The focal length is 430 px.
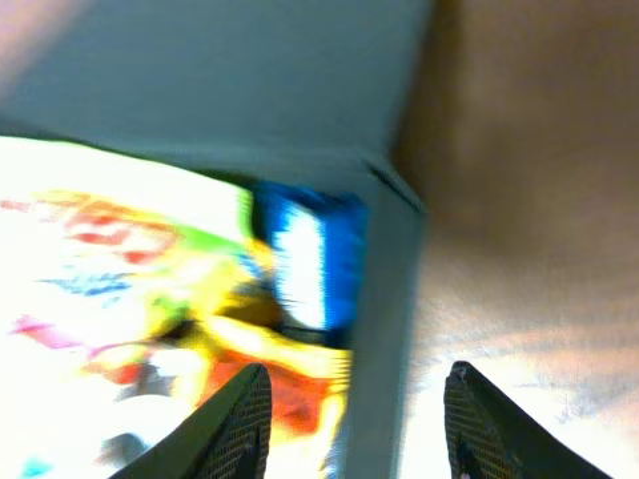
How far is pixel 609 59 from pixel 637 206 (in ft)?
0.212

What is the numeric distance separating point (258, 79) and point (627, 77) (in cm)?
17.8

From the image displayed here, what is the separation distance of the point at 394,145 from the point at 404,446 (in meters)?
0.140

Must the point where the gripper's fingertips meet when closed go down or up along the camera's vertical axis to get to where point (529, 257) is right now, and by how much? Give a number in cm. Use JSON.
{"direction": "up", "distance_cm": 2.7}

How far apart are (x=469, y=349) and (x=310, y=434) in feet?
0.250

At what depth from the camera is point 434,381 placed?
0.189 meters

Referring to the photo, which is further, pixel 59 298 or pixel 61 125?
pixel 61 125

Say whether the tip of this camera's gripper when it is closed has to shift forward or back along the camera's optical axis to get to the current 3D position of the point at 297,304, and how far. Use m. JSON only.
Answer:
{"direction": "forward", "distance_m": 0.084}

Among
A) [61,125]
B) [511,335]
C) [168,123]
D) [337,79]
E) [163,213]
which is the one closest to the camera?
[511,335]

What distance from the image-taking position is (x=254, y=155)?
0.237 meters

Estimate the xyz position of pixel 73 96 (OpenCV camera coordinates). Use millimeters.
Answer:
(-162, -95, 298)

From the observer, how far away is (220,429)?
6.9 cm

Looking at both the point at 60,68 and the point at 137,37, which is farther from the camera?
the point at 60,68

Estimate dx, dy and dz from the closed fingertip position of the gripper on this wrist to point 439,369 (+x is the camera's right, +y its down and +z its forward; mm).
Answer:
(47, 24, 95)

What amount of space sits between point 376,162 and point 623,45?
11.7 centimetres

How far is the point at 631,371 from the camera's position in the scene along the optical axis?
160 mm

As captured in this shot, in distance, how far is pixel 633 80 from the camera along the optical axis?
0.555ft

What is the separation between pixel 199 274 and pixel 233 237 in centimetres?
2.2

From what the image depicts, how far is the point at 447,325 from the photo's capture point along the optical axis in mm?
190

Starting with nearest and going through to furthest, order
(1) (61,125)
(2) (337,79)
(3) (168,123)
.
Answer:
(2) (337,79) < (3) (168,123) < (1) (61,125)

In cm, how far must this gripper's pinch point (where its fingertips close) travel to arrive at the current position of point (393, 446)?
11.9

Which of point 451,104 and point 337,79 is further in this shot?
point 337,79

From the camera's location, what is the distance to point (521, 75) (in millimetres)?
187

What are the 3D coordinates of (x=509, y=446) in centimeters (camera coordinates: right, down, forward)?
(2.7, 3.0, 5.9)

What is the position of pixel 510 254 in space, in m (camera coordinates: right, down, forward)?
(0.083, 0.007, 0.182)

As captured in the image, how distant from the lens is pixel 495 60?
19.2 cm

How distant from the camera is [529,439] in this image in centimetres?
6.1
